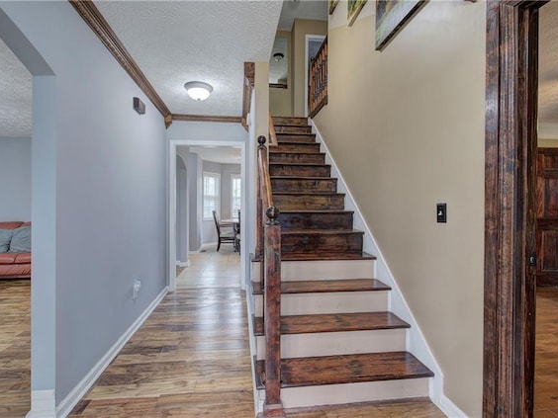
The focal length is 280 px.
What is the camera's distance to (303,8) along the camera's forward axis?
16.0 feet

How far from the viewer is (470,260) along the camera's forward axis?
1435 millimetres

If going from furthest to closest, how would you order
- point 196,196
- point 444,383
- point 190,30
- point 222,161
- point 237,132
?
point 222,161
point 196,196
point 237,132
point 190,30
point 444,383

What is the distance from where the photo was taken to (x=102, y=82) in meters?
1.98

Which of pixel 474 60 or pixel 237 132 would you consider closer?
pixel 474 60

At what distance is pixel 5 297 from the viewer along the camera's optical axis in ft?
11.6

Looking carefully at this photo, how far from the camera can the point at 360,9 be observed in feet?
8.59

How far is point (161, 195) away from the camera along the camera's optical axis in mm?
3695

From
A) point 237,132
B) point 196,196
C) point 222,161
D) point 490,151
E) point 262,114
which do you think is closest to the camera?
point 490,151

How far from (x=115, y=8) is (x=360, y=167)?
7.24 feet

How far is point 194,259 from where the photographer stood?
6.18 m

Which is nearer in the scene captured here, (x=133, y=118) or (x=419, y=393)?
(x=419, y=393)

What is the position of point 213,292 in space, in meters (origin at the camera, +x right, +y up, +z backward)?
(-0.92, -1.15, -3.85)

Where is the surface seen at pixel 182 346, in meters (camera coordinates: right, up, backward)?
(-0.82, -1.17, -2.33)

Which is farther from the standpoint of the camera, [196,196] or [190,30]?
[196,196]

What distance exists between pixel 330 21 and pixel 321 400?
3891 mm

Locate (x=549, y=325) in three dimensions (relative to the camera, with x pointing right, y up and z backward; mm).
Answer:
(2547, -1103, -2757)

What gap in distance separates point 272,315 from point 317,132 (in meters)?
2.99

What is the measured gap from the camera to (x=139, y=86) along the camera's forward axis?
107 inches

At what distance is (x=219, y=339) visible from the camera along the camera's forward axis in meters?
2.47

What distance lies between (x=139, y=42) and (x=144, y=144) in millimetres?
1094

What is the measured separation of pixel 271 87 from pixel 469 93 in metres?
4.69

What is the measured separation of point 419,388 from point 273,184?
2.12 m
